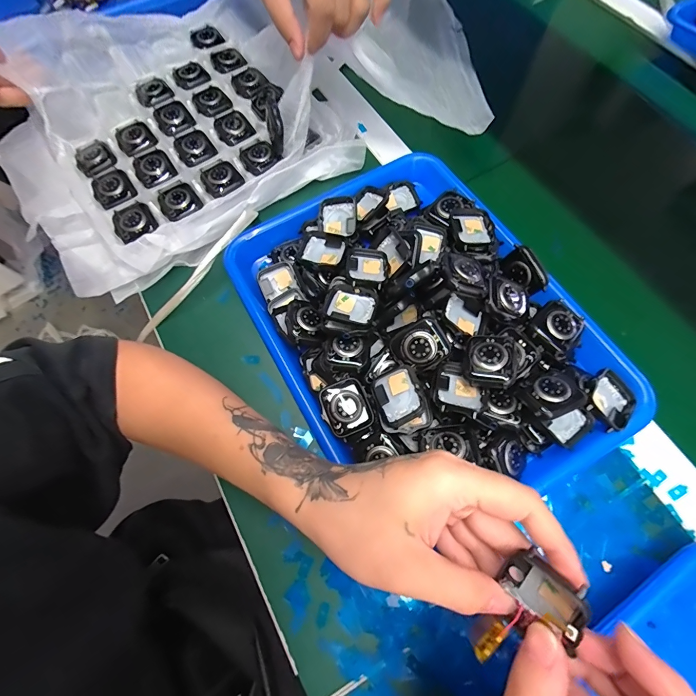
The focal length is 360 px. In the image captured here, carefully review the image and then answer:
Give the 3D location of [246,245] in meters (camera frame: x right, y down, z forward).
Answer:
(-0.103, -0.103, 0.362)

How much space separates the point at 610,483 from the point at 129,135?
579mm

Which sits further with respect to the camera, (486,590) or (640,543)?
(640,543)

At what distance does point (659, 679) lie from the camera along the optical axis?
0.462 ft

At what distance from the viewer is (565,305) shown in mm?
304

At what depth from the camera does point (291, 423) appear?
1.052 feet

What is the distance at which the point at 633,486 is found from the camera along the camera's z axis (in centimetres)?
28.6

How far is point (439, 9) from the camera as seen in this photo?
1.477 ft

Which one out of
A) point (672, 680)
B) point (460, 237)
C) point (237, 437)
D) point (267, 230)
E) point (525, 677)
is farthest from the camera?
point (267, 230)

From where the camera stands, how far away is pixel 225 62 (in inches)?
17.24

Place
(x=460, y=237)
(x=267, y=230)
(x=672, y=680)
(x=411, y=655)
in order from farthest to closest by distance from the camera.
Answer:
(x=267, y=230)
(x=460, y=237)
(x=411, y=655)
(x=672, y=680)

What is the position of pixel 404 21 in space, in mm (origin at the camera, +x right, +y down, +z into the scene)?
(74, -426, 469)

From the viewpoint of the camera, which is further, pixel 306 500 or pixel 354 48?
pixel 354 48

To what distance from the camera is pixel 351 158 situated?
1.308 ft

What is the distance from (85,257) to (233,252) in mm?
163

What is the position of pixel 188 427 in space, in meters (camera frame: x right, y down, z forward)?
(-0.106, 0.053, 0.239)

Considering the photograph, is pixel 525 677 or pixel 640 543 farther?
pixel 640 543

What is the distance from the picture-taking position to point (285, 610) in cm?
26.8

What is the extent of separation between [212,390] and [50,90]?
0.415m

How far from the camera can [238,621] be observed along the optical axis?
1.094ft

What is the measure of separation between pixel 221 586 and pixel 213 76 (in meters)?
0.570

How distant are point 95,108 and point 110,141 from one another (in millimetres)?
47

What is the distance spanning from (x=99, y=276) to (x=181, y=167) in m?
0.145
